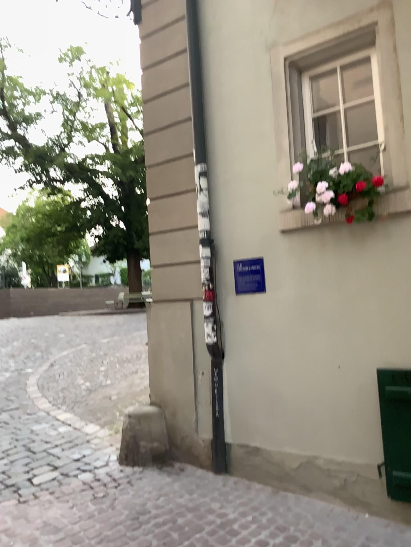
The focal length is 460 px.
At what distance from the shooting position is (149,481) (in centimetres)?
355

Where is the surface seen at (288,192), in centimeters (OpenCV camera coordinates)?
(63, -60, 346)

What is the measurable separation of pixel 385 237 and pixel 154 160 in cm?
221

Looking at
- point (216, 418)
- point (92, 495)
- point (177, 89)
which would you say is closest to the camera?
point (92, 495)

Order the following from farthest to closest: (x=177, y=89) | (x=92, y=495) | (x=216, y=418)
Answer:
1. (x=177, y=89)
2. (x=216, y=418)
3. (x=92, y=495)

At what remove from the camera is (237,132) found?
3736 mm

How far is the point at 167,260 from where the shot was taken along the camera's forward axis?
4.11 m

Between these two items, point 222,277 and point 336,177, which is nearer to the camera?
point 336,177

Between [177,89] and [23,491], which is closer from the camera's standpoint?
[23,491]

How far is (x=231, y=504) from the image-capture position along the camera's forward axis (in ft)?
10.4

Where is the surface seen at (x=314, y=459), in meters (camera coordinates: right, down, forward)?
(0.78, 1.34, 3.27)

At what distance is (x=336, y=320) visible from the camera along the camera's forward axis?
322 cm

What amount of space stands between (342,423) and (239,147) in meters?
2.24

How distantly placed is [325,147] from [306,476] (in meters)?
2.46

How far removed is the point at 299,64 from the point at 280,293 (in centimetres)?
180

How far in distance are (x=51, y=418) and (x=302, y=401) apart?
2.86 metres

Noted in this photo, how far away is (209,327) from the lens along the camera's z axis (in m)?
3.70

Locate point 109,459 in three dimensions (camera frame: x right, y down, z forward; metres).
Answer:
(-0.84, 1.62, 3.94)

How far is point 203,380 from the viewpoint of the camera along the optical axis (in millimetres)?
3844

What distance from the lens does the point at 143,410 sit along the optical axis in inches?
163

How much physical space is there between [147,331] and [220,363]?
83cm

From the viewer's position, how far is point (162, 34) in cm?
415

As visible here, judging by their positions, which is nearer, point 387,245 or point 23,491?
point 387,245
